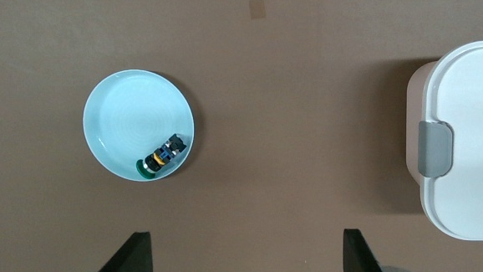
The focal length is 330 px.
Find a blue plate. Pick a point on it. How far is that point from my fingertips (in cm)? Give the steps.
Where the fingertips would meet: at (249, 235), depth ≈ 16.4 cm
Blue plate: at (134, 110), depth ≈ 54.0 cm
Forward = object depth − fingertip depth = 54.0 − 16.4 = 37.6 cm
Right of the fingertips ≈ -21.5 cm
Down from the fingertips ≈ -6.8 cm
Total distance = √(forward² + right² + down²) = √(37.6² + (-21.5)² + (-6.8)²) = 43.8 cm
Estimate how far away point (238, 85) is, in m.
0.521
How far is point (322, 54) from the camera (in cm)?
50.4
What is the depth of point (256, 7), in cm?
49.9
